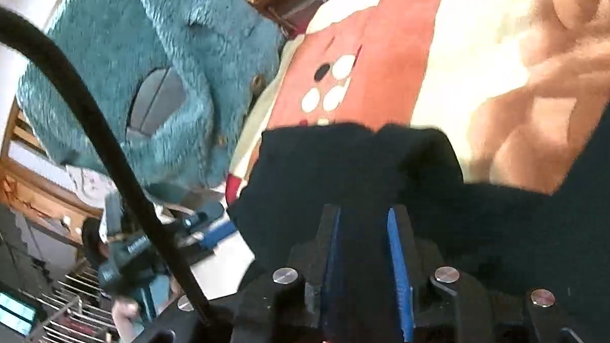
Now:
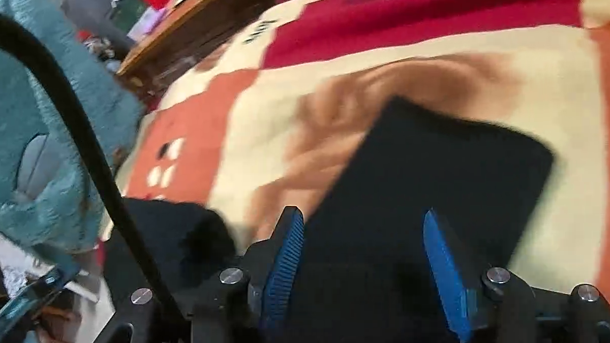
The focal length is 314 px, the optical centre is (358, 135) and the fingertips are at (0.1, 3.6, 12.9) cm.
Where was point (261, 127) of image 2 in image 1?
[480, 30]
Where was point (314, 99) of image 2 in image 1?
out of view
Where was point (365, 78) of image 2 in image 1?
out of view
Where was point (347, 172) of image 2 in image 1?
out of view
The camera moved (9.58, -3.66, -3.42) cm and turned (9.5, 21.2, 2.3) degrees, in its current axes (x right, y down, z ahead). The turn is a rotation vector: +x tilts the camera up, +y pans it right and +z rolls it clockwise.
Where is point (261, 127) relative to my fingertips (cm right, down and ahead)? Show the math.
In image 1: (480, 30)
Lens distortion: too large to triangulate
Depth by eye: about 27.7 cm
Right of the camera: about -8.9 cm
Down from the camera: about -0.7 cm
Offset = (right, down, depth) - fingertips = (-8.9, -0.7, 27.7) - (0.1, 3.6, 12.9) = (-9.0, -4.3, 14.8) cm
Is that point where the fingertips would close? no
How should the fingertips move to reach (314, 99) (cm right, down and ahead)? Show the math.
In image 1: out of view, so can't triangulate
Depth by eye: about 25.0 cm
Right of the camera = (x - centre x) * depth / focal length = (314 - 358) * 25.0 / 314 = -3.5 cm
Down from the camera = (y - centre y) * depth / focal length = (99 - 135) * 25.0 / 314 = -2.9 cm
Offset = (right, down, depth) - fingertips = (-3.5, -2.9, 25.0) - (0.1, 3.6, 12.9) = (-3.6, -6.5, 12.1) cm
Is that point where the fingertips would close? no
